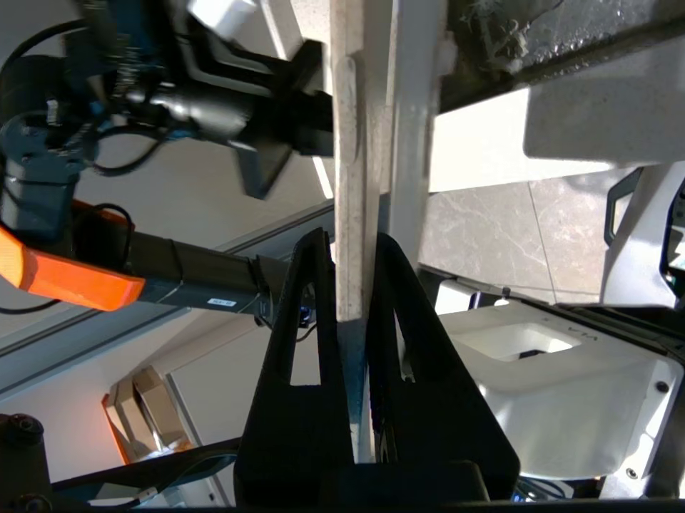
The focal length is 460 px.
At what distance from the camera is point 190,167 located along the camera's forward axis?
751 mm

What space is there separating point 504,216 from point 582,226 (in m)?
0.270

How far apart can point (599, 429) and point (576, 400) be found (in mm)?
51

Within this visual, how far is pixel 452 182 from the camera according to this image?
655 millimetres

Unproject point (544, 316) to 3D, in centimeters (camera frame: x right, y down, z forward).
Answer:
(21.0, 6.3, 50.5)

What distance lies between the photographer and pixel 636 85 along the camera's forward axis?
45.1cm

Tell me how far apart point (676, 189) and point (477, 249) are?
31.71 inches

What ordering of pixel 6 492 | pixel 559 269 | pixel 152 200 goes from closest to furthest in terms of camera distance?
pixel 6 492, pixel 152 200, pixel 559 269

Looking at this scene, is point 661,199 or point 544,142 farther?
point 661,199

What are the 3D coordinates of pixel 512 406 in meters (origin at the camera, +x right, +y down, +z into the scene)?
(0.117, 0.104, 0.331)

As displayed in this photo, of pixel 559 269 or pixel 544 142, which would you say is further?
pixel 559 269

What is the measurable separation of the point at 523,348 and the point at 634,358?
9.5 centimetres

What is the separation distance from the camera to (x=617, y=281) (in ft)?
3.959

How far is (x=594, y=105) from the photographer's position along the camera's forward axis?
487mm

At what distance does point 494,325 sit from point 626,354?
11.2 cm

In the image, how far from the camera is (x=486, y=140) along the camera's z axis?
23.58 inches

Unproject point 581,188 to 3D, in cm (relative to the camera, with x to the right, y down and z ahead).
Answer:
(68.6, -19.8, 139.6)

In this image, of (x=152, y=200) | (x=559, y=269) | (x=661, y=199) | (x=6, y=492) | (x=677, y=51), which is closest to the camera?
(x=6, y=492)

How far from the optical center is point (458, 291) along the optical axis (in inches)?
22.30

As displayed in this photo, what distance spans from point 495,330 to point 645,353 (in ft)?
0.413

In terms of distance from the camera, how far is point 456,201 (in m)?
1.795

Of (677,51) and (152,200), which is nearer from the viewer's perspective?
(677,51)

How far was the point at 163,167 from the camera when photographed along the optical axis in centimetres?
73.4
